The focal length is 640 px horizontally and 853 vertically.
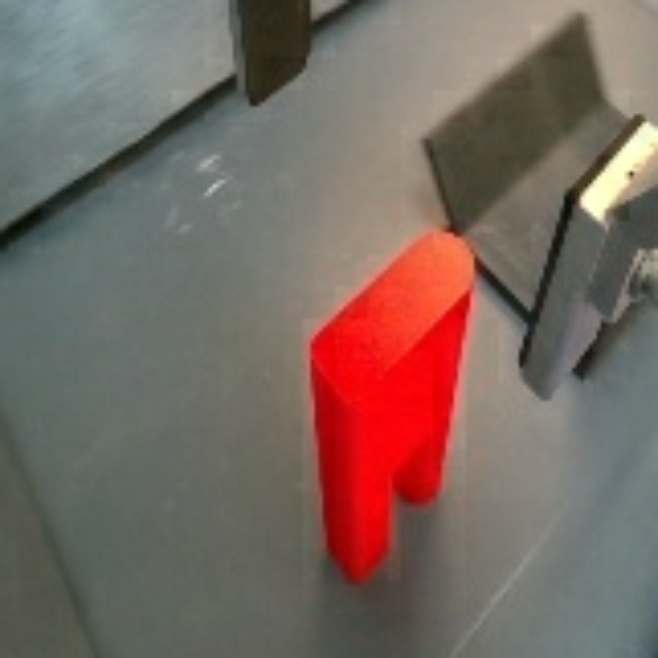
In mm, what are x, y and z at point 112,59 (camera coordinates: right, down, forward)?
(-114, -106, 339)

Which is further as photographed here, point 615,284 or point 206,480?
point 206,480

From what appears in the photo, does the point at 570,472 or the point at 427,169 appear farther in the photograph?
the point at 427,169

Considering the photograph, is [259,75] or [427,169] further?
[427,169]

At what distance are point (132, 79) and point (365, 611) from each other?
0.782ft

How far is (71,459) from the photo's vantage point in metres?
0.273

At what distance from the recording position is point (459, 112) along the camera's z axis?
307 mm

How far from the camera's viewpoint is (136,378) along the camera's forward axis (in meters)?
0.290

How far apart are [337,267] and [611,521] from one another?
0.149 meters

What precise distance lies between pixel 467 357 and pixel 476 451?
36 millimetres

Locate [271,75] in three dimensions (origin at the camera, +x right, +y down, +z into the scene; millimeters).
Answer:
(-14, -45, 153)

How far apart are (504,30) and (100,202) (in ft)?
0.829

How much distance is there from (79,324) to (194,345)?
56 millimetres

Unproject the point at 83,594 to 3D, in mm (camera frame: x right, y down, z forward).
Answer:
(-93, 76, 247)

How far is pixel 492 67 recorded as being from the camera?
0.378m

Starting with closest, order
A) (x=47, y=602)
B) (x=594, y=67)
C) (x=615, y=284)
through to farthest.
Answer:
(x=615, y=284) → (x=47, y=602) → (x=594, y=67)

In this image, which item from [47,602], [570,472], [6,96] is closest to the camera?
[47,602]

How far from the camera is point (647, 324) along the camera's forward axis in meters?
0.291

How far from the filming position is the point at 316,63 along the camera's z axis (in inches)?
15.17

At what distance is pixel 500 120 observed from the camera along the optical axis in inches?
12.45

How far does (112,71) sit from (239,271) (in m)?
0.110

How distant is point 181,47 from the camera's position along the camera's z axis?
1.161 feet

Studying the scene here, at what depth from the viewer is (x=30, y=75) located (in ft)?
1.063
